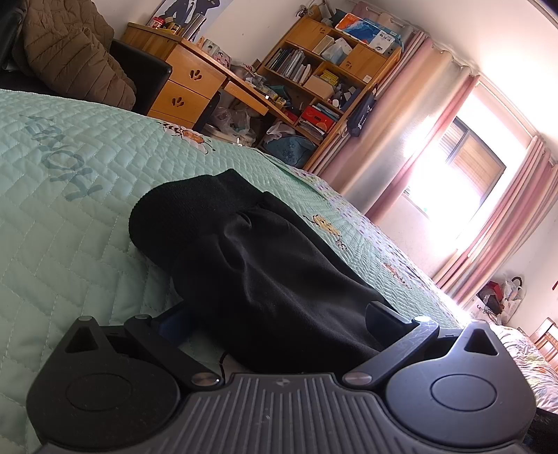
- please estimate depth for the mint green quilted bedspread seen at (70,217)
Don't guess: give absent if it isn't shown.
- 0.11 m
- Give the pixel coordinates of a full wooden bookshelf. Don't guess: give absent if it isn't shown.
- (324,80)
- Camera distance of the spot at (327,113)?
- 2.01 m
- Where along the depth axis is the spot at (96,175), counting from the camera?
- 0.16 m
